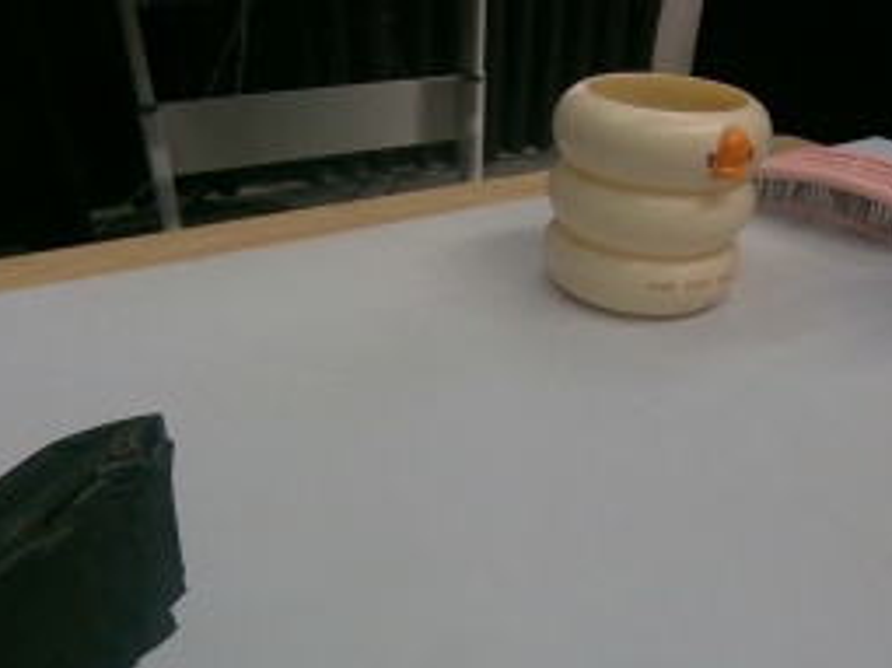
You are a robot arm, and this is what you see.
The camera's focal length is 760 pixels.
A gripper closing on the cup needs an opening of about 97 millimetres.
Comparing the pink brush and the cup, the more distant object is the pink brush.
A straight line from the pink brush at pixel (827,183) to the cup at pixel (662,134) would be 212 millimetres long.
